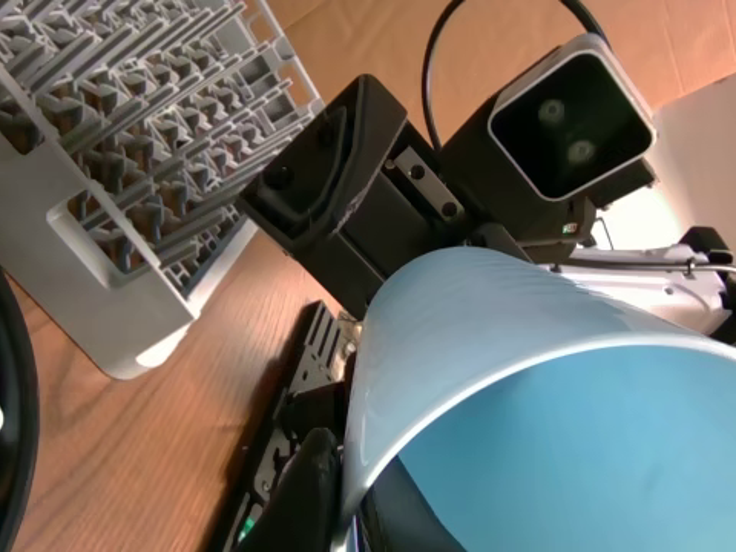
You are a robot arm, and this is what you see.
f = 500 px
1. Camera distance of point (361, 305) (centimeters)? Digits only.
19.5
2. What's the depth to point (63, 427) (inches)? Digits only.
12.9
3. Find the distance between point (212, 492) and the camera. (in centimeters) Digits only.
42.0
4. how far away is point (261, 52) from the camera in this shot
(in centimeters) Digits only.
67.7
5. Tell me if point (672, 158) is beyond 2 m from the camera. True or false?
true
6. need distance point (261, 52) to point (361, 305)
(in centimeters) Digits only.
59.5
